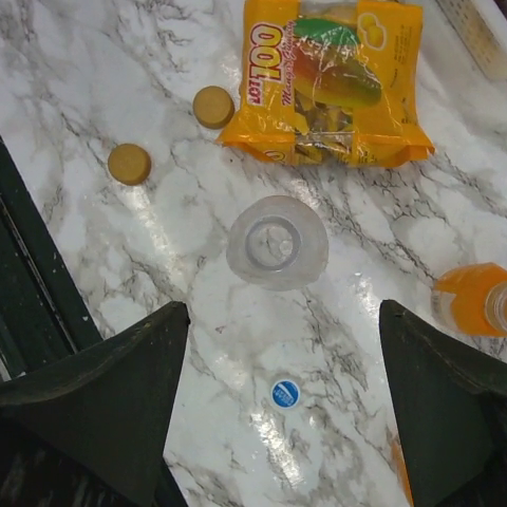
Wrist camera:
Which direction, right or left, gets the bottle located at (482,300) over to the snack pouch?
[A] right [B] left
[B]
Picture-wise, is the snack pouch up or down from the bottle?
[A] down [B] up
[B]
